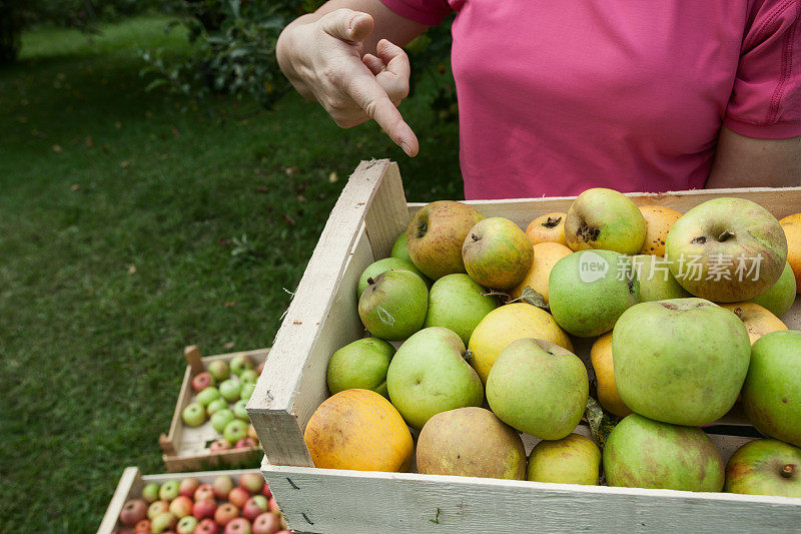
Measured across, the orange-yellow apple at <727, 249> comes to 3in.
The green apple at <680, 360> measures 3in across.
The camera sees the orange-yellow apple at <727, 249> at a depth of 18in.
